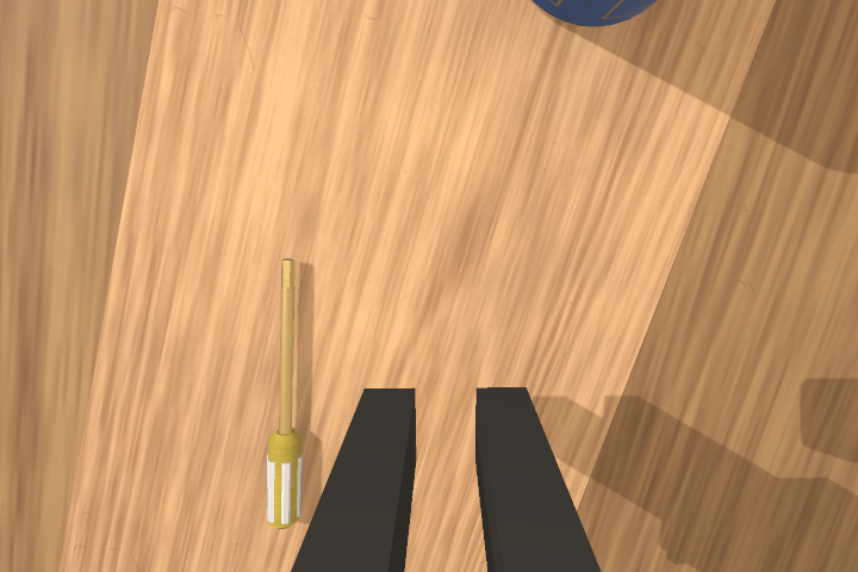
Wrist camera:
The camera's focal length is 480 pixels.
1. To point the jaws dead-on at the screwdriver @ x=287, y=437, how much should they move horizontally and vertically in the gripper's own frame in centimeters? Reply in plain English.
The in-plane displacement between the gripper axis and the screwdriver @ x=287, y=437 amounts to 6.2 cm to the left and 3.6 cm down.
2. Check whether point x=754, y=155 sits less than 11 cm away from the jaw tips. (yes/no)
no
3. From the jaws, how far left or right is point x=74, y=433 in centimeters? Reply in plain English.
The left/right gap between the gripper fingers and point x=74, y=433 measures 15.0 cm to the left.
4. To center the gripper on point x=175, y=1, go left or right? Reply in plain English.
Horizontally, point x=175, y=1 is offset from the gripper to the left.
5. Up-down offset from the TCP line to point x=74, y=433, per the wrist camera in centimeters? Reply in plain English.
The end-effector-frame vertical offset from the gripper line to point x=74, y=433 comes out to 3.8 cm down.
